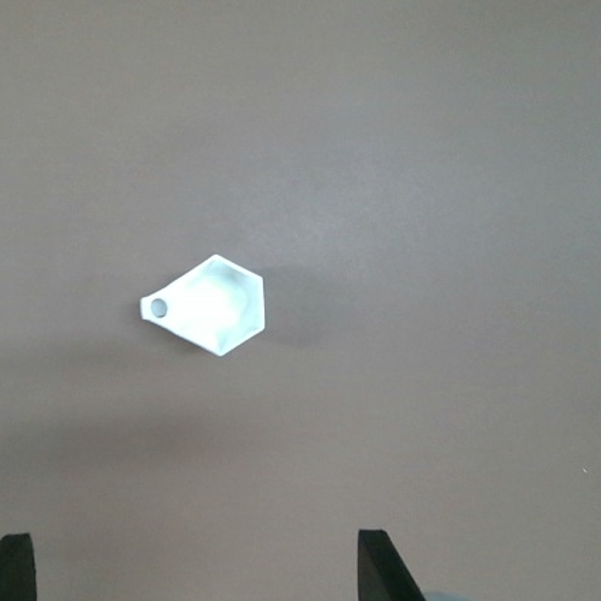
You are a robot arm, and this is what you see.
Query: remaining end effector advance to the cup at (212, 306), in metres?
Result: The forward offset of the cup at (212, 306) from the gripper's fingertips along the approach axis is 0.35 metres.
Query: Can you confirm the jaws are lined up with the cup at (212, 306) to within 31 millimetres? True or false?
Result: False.
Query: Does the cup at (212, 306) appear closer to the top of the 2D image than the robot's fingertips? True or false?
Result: True.
